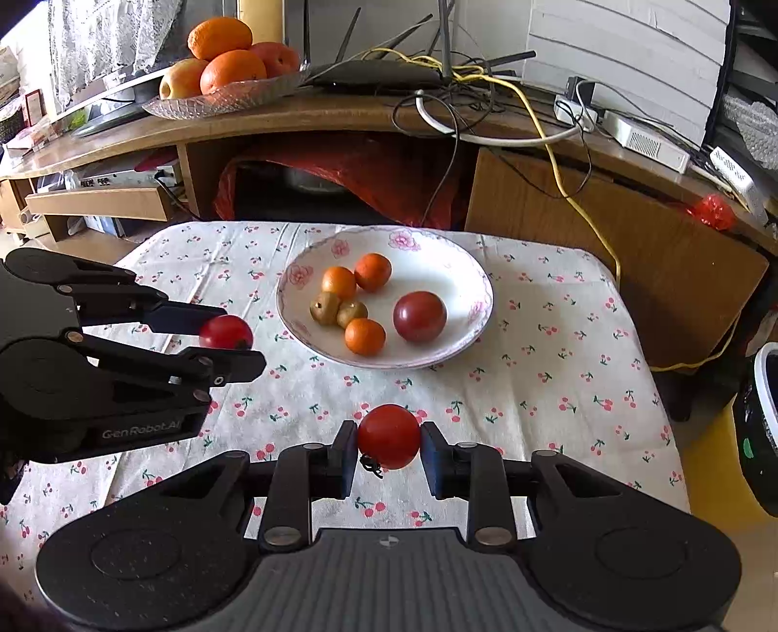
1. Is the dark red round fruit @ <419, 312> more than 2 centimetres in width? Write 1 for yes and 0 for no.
1
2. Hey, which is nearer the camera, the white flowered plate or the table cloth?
The table cloth
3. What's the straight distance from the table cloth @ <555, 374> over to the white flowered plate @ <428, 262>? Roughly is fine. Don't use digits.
Sixteen centimetres
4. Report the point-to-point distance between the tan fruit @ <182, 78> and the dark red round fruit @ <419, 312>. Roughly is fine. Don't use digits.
Forty-three centimetres
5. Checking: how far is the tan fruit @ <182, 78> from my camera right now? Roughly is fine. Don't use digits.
Thirty-one centimetres
